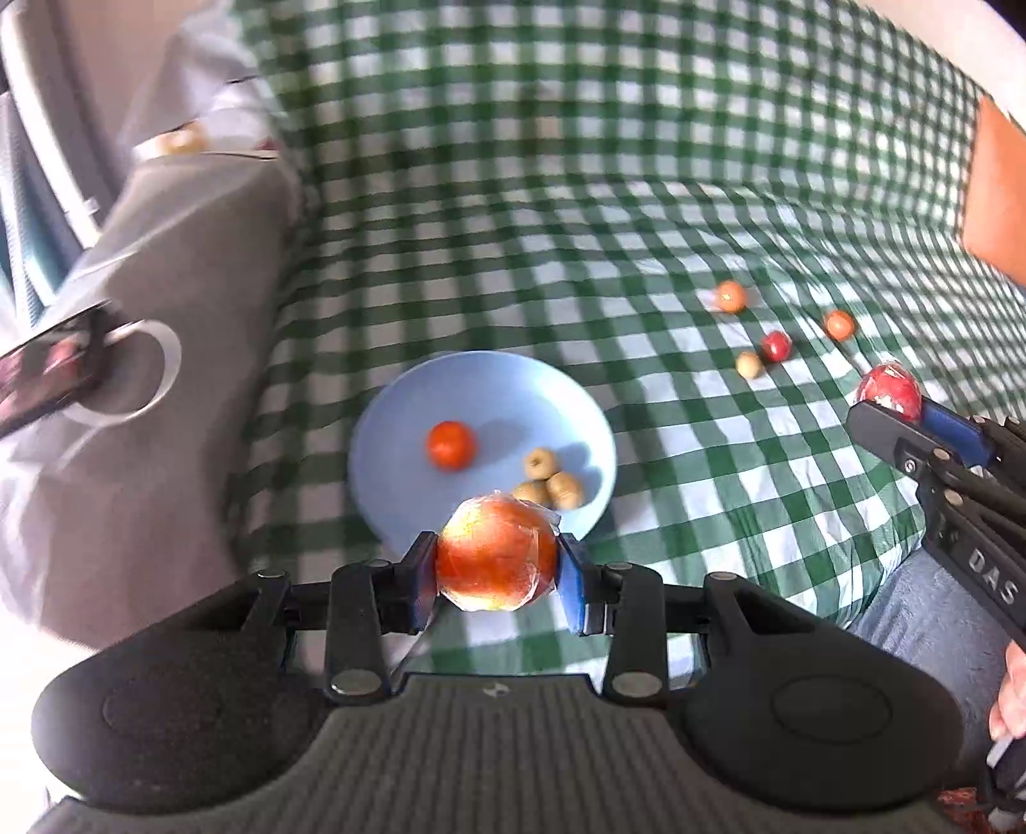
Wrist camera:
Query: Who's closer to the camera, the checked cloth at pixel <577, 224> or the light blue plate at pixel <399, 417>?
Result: light blue plate
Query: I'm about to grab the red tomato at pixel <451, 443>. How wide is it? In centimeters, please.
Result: 3.9
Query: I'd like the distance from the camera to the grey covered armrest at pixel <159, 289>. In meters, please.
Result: 0.284
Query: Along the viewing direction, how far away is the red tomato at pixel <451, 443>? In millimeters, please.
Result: 353
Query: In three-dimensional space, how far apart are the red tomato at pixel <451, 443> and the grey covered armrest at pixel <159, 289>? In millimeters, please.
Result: 260
